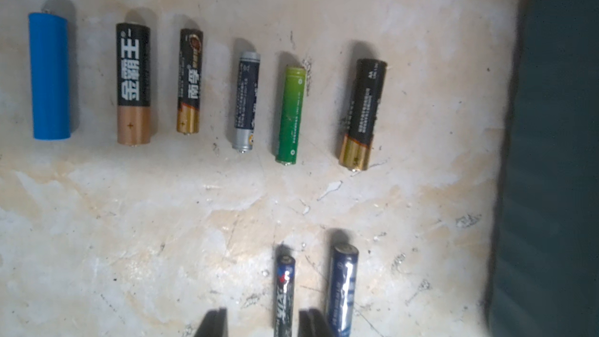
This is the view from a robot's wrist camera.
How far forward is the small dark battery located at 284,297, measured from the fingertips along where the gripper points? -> 5.0 centimeters
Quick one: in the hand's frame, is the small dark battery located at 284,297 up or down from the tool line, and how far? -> 5.1 centimeters down
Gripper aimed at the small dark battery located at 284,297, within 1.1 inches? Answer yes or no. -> no
